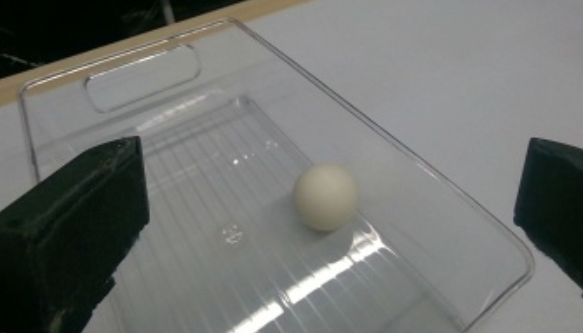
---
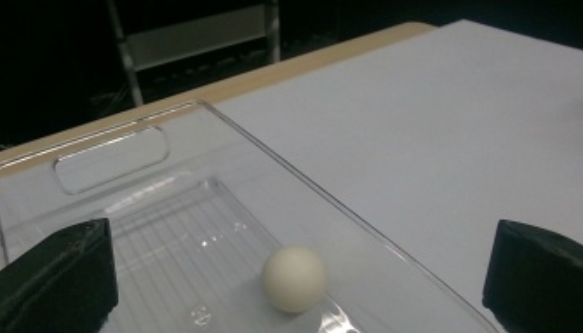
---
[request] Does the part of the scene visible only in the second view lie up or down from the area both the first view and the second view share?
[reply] up
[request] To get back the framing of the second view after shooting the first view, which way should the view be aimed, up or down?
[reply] up
